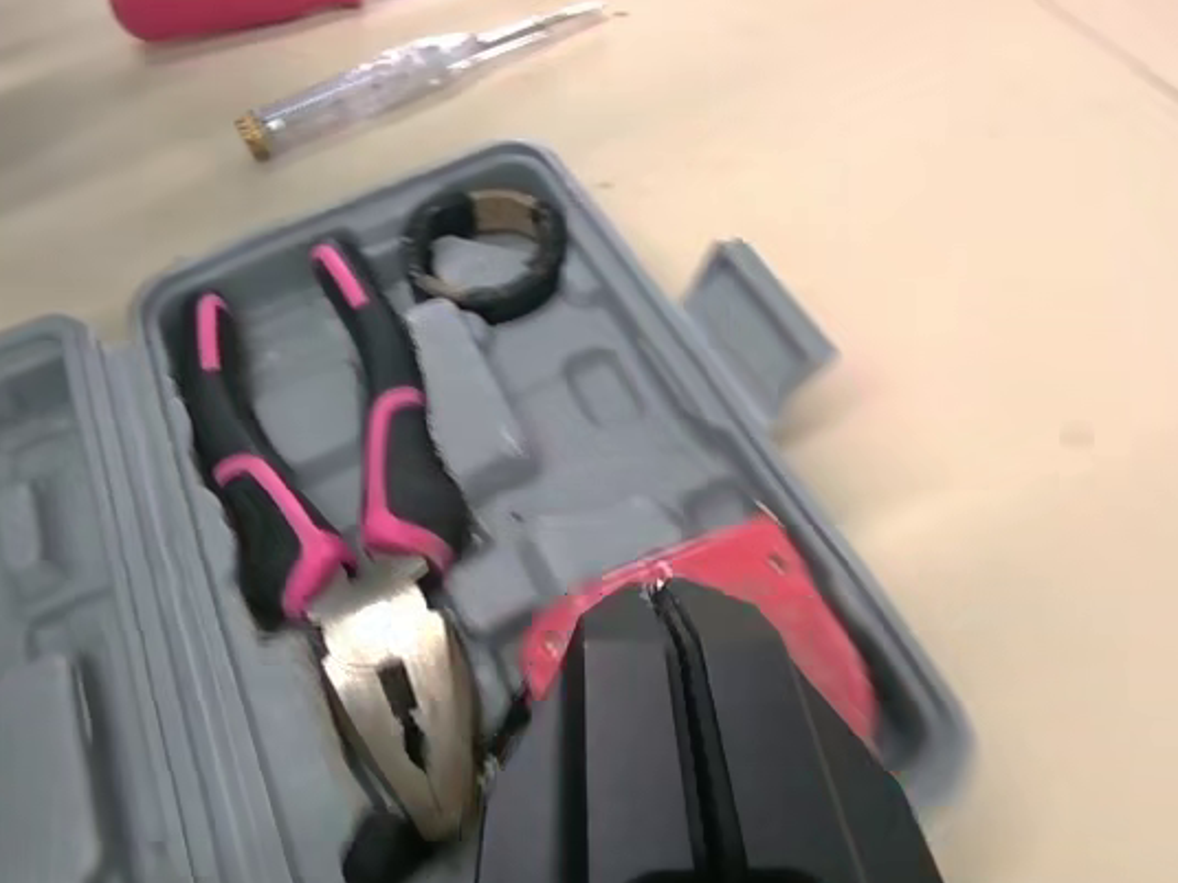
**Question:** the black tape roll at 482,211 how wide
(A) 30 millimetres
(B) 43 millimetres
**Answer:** (B)

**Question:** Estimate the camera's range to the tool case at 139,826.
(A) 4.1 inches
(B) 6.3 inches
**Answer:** (B)

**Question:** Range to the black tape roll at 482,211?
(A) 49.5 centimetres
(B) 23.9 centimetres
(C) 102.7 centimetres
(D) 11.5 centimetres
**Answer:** (B)

